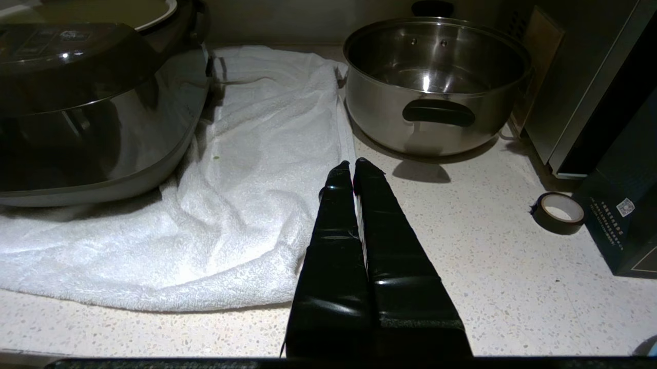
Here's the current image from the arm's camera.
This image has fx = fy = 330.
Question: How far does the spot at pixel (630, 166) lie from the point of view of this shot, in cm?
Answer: The distance from the camera to the spot at pixel (630, 166) is 34.1 cm.

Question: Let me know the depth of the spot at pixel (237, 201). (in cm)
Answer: From the lens, the spot at pixel (237, 201) is about 40.9 cm away.

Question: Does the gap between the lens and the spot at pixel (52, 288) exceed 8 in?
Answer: yes

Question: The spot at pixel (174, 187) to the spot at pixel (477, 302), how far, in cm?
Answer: The real-world distance between the spot at pixel (174, 187) and the spot at pixel (477, 302) is approximately 36.4 cm.

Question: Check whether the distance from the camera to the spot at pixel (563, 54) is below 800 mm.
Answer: yes

